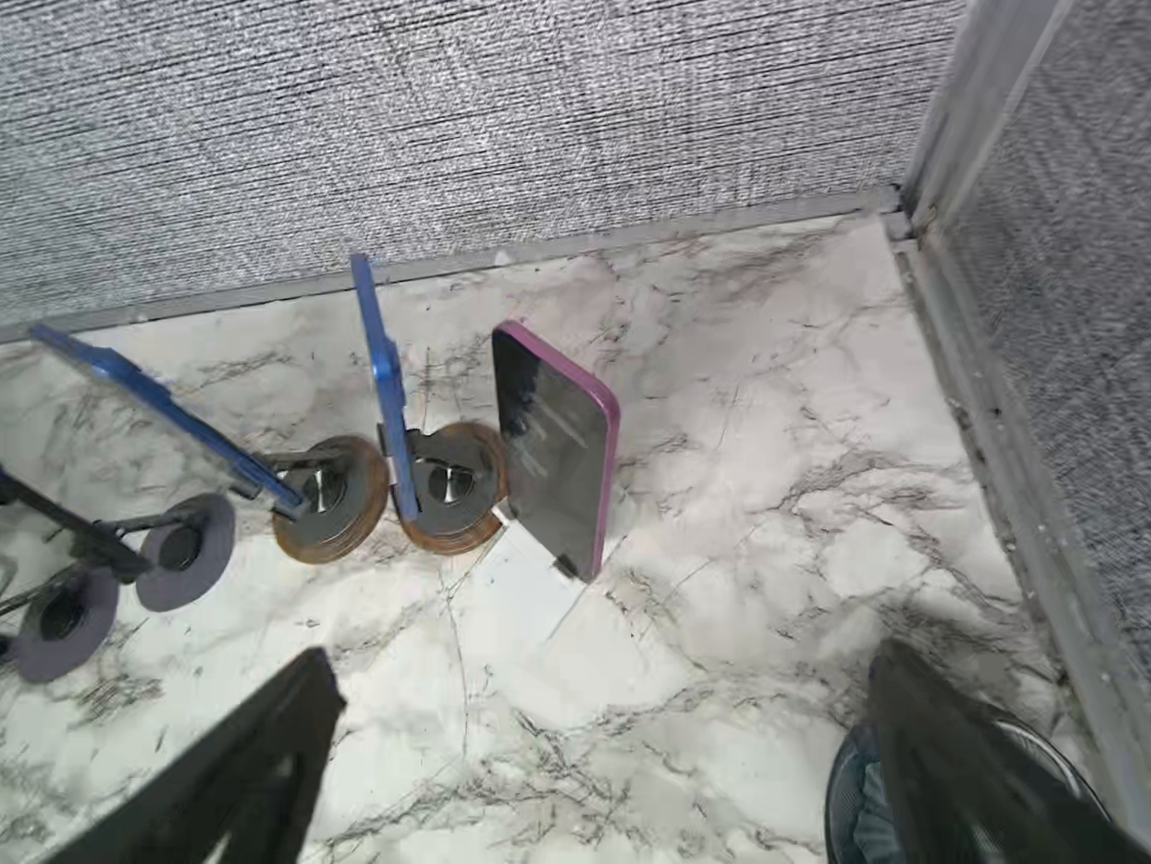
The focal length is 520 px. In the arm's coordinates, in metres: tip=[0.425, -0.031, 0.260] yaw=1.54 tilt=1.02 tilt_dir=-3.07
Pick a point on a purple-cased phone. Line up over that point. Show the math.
Purple-cased phone: at (555, 406)
Where the gripper would land: (654, 705)
Gap right in the picture: about -0.027 m
Gap up in the picture: about 0.100 m
Picture right, in the arm's axes = (cos(yaw), sin(yaw)) = (cos(1.54), sin(1.54)) = (0.031, 1.000)
Picture up, in the arm's axes = (-sin(yaw), cos(yaw)) = (-1.000, 0.031)
Move = gap right * picture right + gap up * picture up = -0.027 * (0.031, 1.000) + 0.100 * (-1.000, 0.031) = (-0.101, -0.024) m
New position = tip + move = (0.425, -0.031) + (-0.101, -0.024) = (0.324, -0.055) m
Length of the move = sqrt((-0.101)^2 + (-0.024)^2) = 0.104 m
Lined up already (within 0.02 m)? 0.104 >= 0.02, so no
